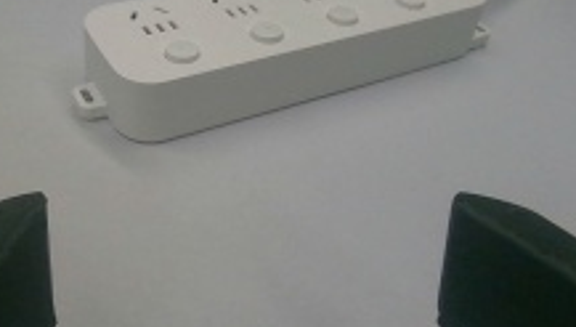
more remote of pixel (160, 136) and pixel (139, 248) - pixel (160, 136)
distance camera to pixel (495, 158) - 277 millimetres
farther one between pixel (338, 293) and pixel (463, 51) - pixel (463, 51)
pixel (341, 198) z distance from camera - 239 millimetres
pixel (476, 184) distance from viewpoint - 261 millimetres
